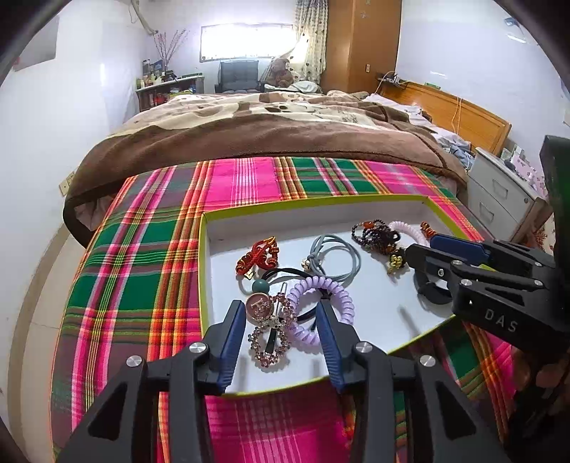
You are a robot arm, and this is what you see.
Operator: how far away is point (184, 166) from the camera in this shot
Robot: 31.8 centimeters
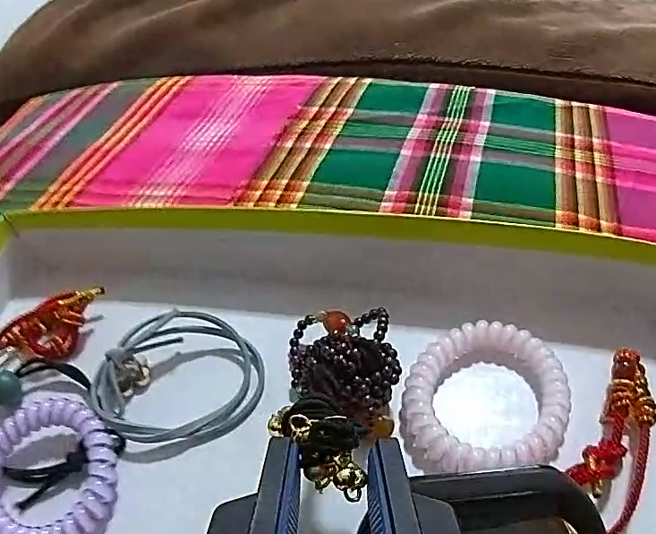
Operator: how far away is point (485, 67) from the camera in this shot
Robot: 55.7 centimeters
